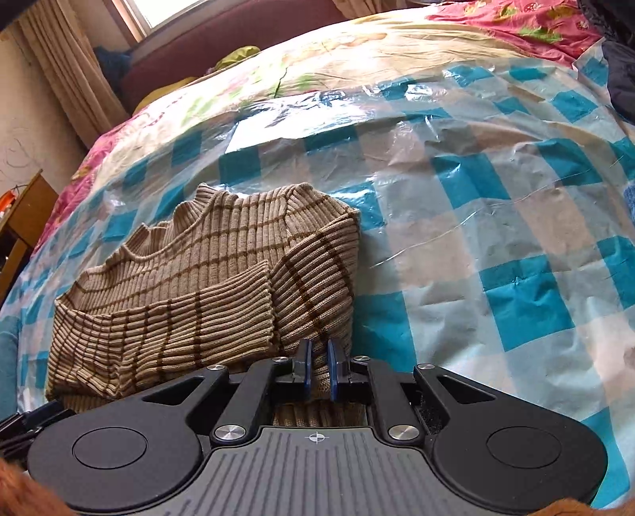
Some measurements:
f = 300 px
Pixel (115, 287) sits twenty-nine centimetres from the camera.
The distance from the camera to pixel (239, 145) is thirty-four centimetres.
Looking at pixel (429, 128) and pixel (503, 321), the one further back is pixel (429, 128).
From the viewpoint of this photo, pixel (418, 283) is eighteen centimetres away.
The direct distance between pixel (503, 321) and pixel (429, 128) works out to nineteen centimetres.
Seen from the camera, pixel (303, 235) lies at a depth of twenty-two centimetres.
